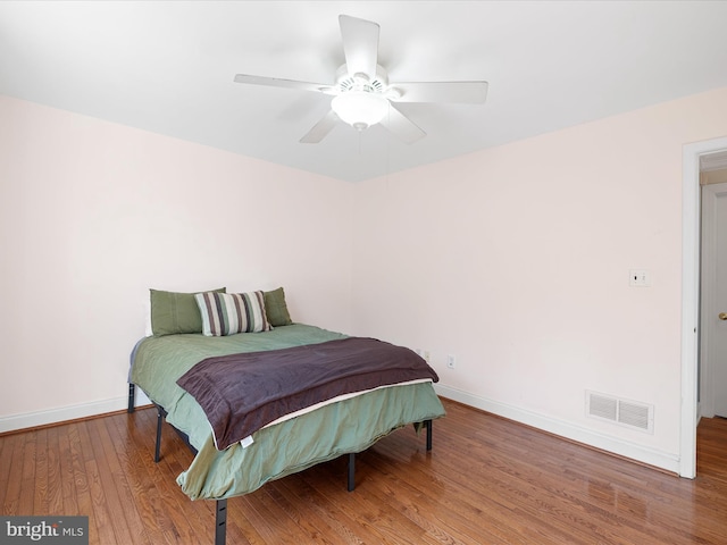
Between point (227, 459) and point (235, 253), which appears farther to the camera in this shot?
point (235, 253)

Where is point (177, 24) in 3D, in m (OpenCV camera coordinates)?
(-0.88, -1.18, 1.71)

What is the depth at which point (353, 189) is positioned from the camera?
4.65 metres

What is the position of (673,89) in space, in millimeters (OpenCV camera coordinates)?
(1861, -1103, 2168)

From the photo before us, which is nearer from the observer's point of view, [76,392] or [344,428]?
[344,428]

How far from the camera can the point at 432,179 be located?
3695 mm

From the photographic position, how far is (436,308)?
143 inches

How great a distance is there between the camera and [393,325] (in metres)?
4.09

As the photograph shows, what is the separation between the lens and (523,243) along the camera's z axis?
9.85 ft

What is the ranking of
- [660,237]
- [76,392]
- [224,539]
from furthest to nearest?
[76,392], [660,237], [224,539]

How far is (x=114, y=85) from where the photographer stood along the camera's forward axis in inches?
90.6

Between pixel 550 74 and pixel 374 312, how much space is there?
2947 millimetres

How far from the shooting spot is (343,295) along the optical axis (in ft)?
15.1

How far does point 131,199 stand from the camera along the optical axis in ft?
9.93

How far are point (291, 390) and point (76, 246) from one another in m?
2.26

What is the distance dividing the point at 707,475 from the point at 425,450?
1697 millimetres

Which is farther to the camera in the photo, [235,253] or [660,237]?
[235,253]

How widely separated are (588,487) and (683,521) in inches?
15.9

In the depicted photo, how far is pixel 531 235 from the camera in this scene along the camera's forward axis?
2.96 metres

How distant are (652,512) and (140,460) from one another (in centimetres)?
288

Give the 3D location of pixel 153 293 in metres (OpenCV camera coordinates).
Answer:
(-1.70, 0.17, 2.92)

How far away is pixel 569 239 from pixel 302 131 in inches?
89.0

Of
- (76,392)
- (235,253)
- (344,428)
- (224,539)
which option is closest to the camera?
(224,539)
